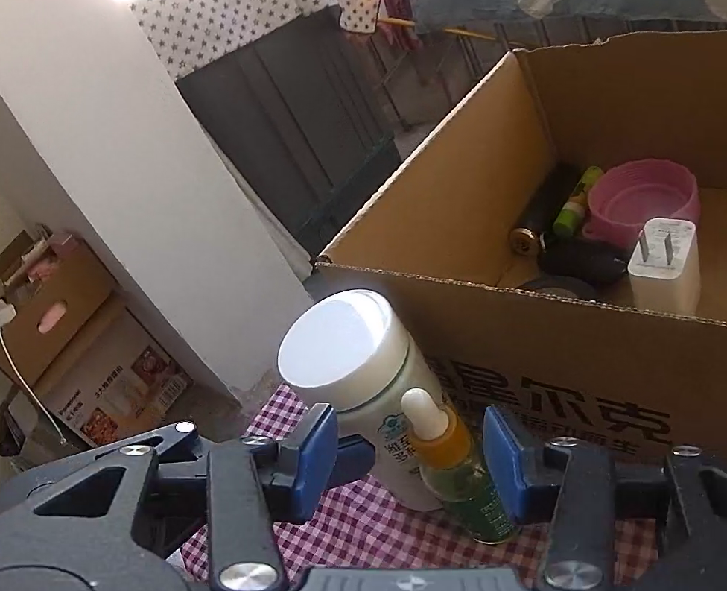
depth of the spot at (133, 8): 89.8 cm.
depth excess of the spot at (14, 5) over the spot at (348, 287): 43.1 cm.
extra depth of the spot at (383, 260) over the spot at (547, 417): 3.7 cm.
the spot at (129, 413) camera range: 118.7 cm.
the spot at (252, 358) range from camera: 116.2 cm.
